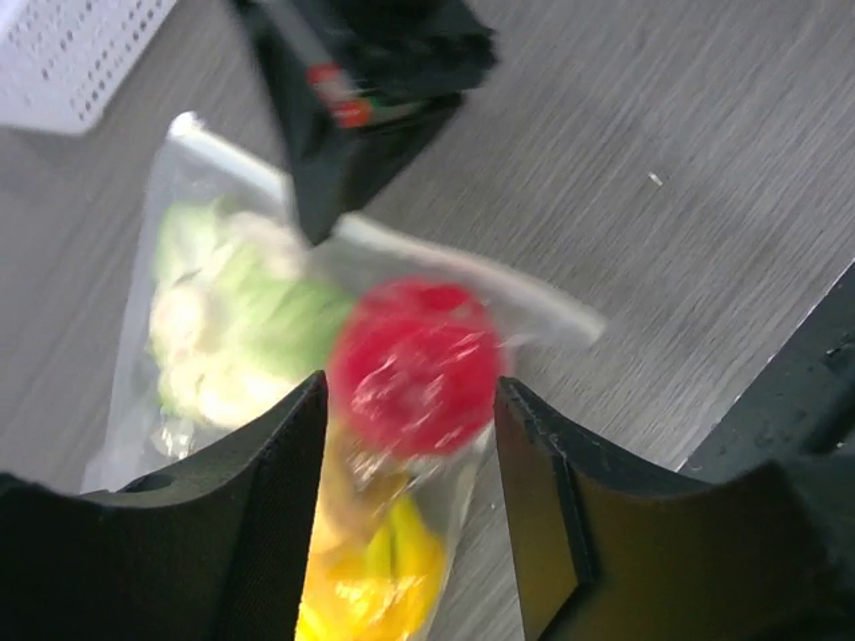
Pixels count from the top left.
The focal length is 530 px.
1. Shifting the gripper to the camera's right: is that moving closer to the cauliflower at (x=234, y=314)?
no
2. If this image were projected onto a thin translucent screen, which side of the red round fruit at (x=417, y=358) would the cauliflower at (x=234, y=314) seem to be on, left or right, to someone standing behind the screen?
right
